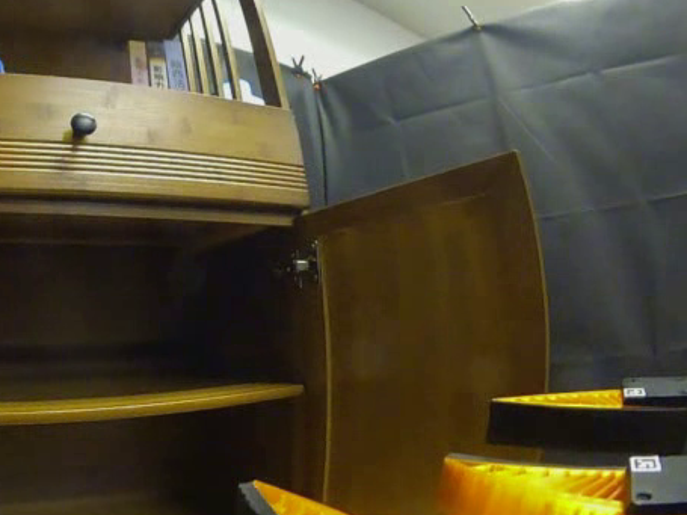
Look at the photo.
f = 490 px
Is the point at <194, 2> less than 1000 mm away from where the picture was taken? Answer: Yes
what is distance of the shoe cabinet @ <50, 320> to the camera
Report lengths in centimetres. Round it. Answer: 61 cm
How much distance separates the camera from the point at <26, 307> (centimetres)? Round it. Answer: 58 cm
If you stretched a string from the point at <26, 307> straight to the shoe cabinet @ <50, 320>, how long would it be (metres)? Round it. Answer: 0.04 m
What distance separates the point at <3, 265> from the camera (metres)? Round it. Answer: 0.57 m
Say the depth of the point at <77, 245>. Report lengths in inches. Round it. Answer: 25 in
